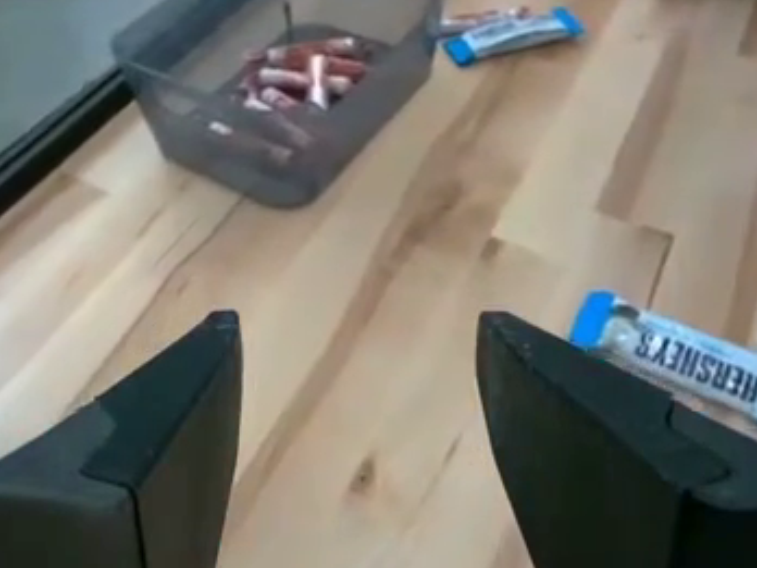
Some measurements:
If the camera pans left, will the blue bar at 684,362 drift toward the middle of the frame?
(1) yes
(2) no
2
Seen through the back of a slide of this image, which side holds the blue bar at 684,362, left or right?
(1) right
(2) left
2
